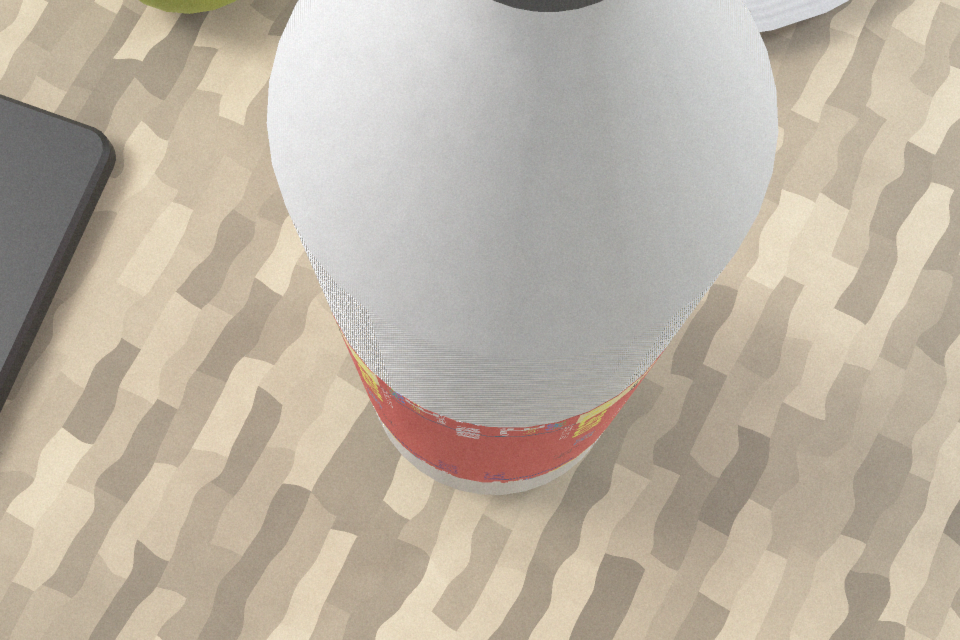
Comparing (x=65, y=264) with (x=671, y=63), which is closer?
(x=671, y=63)

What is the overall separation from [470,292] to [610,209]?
0.03m

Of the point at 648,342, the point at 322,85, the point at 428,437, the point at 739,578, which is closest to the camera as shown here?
the point at 322,85

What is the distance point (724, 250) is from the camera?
203mm

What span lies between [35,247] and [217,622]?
146 millimetres

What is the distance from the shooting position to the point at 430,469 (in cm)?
40.2

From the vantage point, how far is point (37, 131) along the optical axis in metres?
0.45

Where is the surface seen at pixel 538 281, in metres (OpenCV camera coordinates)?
(0.009, -0.006, 0.189)

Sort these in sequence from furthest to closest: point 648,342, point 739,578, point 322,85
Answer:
point 739,578 > point 648,342 > point 322,85

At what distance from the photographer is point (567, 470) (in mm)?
426

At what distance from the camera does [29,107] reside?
0.45 meters

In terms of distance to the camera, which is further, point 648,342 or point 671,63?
point 648,342

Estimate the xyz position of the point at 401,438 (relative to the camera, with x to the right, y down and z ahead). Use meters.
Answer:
(-0.024, 0.036, 0.371)

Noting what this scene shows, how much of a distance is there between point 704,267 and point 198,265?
28.1cm

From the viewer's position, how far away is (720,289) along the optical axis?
1.464 ft

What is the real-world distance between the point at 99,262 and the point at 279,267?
2.56 inches

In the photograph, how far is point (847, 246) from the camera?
1.478 feet

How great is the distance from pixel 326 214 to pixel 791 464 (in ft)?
0.91

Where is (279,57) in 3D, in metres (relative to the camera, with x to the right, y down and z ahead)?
(-0.034, -0.045, 0.211)

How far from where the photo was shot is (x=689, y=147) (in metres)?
0.18

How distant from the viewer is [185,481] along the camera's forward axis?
1.403 feet

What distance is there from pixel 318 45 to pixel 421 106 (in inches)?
1.20
